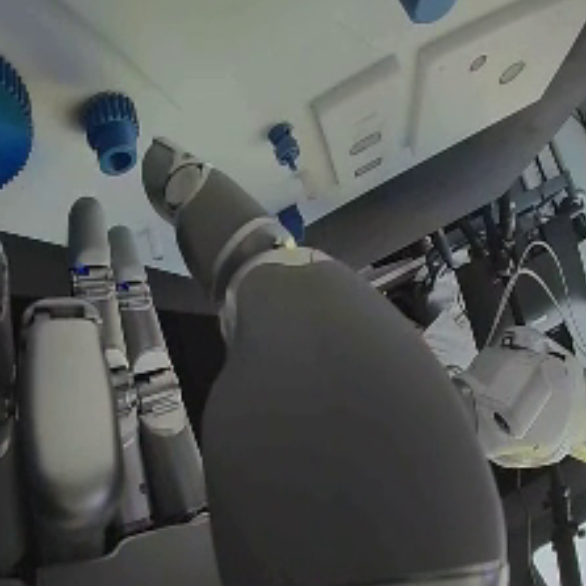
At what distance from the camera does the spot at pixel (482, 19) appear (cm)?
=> Close to 16.8cm.
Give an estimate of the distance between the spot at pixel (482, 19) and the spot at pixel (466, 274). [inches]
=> Roughly 52.7in.
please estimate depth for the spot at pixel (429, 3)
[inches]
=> That's 3.0in.
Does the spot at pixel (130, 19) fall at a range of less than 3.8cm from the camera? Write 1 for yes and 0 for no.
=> 0
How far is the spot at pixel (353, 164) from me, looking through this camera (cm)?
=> The spot at pixel (353, 164) sits about 25.4cm away.
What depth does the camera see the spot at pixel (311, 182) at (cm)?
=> That's 24.9cm.
